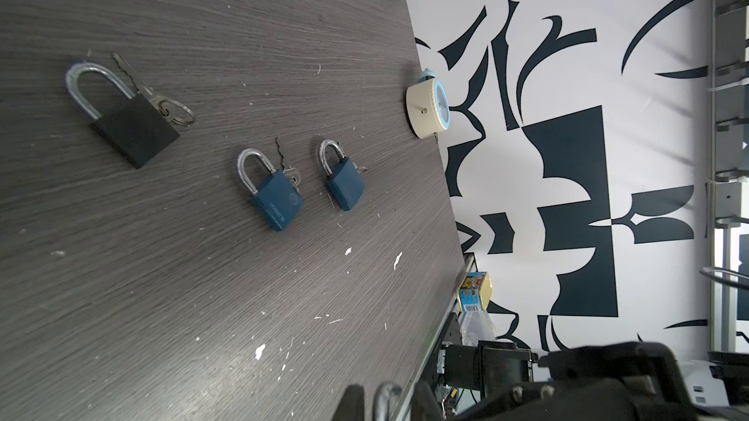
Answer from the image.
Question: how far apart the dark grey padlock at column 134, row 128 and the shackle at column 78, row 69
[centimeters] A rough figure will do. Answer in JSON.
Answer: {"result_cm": 3}

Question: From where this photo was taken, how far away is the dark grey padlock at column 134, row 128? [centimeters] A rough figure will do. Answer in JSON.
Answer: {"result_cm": 17}

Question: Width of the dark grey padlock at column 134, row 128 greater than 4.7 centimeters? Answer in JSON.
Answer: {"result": false}

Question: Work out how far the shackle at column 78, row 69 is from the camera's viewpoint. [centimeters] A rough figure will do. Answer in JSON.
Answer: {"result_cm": 15}

